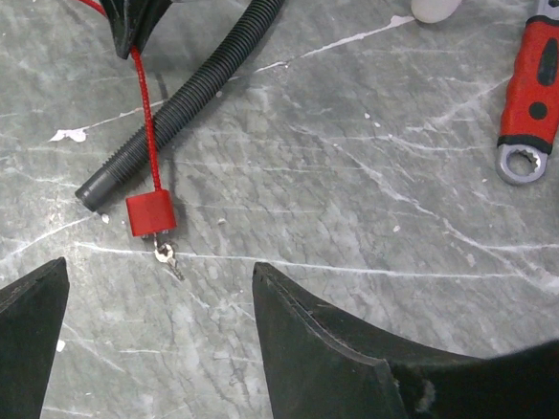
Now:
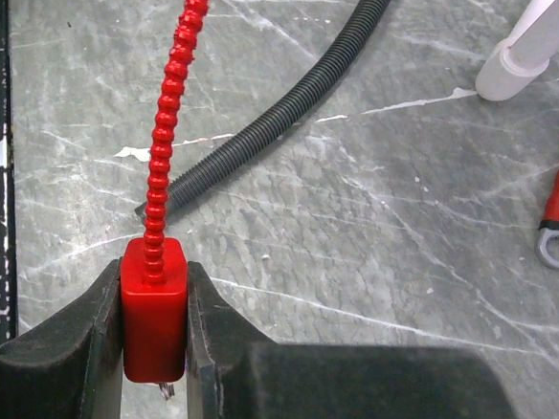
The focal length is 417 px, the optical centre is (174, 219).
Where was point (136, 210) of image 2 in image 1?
[77, 194]
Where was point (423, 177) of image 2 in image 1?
[373, 112]
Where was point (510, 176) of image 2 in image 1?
[461, 98]
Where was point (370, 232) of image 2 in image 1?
[327, 178]
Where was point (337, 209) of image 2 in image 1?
[289, 160]
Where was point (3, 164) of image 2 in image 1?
out of view
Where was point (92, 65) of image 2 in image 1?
[13, 50]
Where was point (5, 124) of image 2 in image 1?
out of view
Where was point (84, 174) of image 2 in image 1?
[20, 165]
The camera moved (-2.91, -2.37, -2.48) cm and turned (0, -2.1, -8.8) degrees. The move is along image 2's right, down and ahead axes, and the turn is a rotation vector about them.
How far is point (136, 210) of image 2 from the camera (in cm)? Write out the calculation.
Match in image 1: (77, 194)
Lens distortion: small
Without the rotation = (77, 194) rotated by (0, 2.1, 8.8) degrees = (98, 181)
Disparity in x = 98 - 136 = -38 px
Pixels from centre = 98 - 174 = -76 px
Depth = (focal length * move right - pixels from centre * move ahead) / disparity = (417 * (-2.91) - (-76) * (-2.48)) / (-38) = (-1213.47 - 188.48) / (-38) = -1401.95 / (-38) = 36.9 cm
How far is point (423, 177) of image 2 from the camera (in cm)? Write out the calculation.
Match in image 1: (373, 112)
Lens distortion: small
Without the rotation = (373, 112) rotated by (0, 2.1, 8.8) degrees = (406, 143)
Disparity in y = 143 - 177 = -34 px
Pixels from centre = 143 - 219 = -76 px
Depth = (focal length * move down - pixels from centre * move ahead) / disparity = (417 * (-2.37) - (-76) * (-2.48)) / (-34) = (-988.29 - 188.48) / (-34) = -1176.77 / (-34) = 34.6 cm
